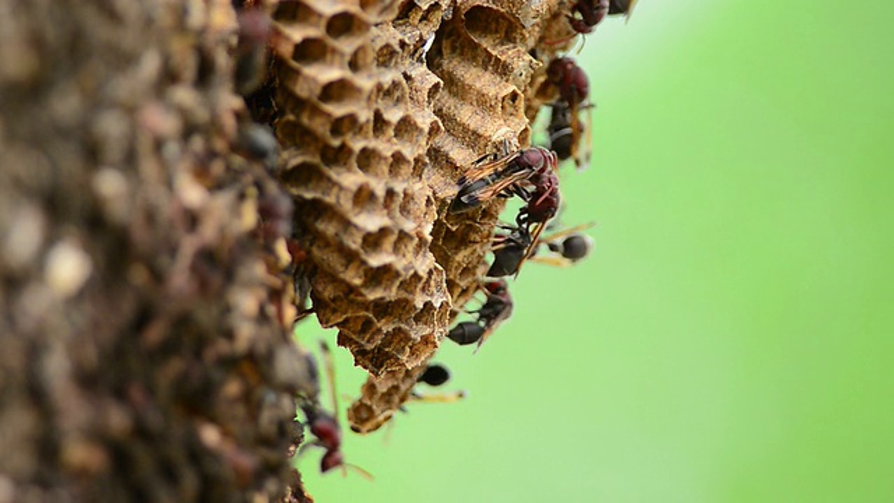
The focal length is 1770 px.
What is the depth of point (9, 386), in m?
0.099
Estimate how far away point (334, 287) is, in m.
0.129
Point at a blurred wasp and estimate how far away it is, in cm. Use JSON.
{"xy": [324, 418], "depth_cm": 14.2}
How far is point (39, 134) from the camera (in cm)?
9.9
